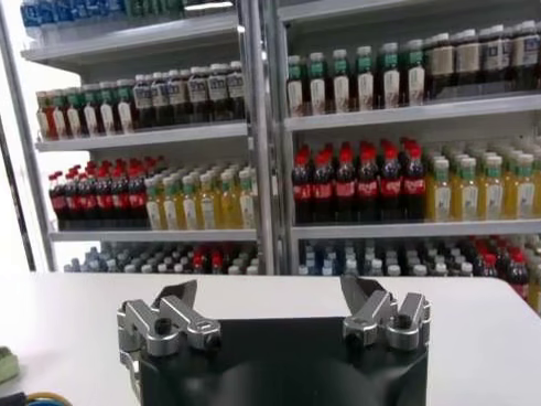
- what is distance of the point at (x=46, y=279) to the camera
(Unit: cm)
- 79.2 cm
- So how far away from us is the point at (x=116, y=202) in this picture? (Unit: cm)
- 135.2 cm
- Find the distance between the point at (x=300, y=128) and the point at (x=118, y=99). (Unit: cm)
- 68.1 cm
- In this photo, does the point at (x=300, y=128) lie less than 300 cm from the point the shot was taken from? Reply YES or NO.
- YES
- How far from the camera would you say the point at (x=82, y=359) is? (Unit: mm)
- 502 mm
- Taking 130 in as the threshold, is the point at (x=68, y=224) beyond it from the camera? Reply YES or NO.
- NO
